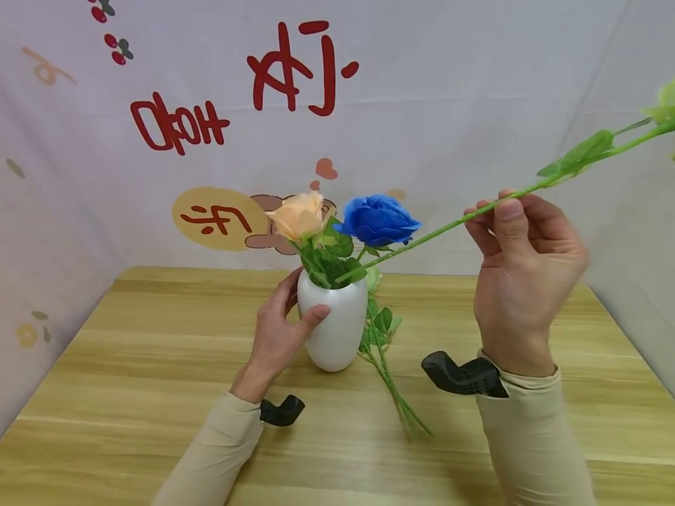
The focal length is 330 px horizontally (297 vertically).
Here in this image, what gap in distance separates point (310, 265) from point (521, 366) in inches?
9.20

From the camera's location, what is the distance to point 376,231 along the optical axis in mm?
334

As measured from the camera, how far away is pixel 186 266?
0.681 metres

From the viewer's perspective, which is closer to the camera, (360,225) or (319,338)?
(360,225)

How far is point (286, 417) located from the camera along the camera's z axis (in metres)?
0.408

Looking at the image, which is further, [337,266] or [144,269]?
[144,269]

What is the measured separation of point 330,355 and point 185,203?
0.397 m

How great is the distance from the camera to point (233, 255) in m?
0.687

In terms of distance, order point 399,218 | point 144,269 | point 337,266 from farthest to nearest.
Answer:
point 144,269
point 337,266
point 399,218

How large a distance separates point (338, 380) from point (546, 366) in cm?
33.4

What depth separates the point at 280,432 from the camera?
475 mm

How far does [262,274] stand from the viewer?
0.724m

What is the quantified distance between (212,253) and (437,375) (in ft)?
1.720

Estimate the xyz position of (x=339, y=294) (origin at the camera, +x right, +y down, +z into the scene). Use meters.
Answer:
(0.002, 0.054, 0.383)

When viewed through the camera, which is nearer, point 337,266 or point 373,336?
point 337,266

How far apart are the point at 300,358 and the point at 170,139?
0.446 meters

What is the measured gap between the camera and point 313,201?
1.225 ft

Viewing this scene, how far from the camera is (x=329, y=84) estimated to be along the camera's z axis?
1.451 feet

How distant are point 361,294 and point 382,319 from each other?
23.2 centimetres

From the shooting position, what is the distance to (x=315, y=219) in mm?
360

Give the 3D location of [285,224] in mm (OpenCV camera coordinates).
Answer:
(-61, -37, 378)

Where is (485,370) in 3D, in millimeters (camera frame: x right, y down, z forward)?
(134, 118, 308)

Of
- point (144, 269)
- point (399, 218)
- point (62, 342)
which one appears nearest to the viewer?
point (399, 218)
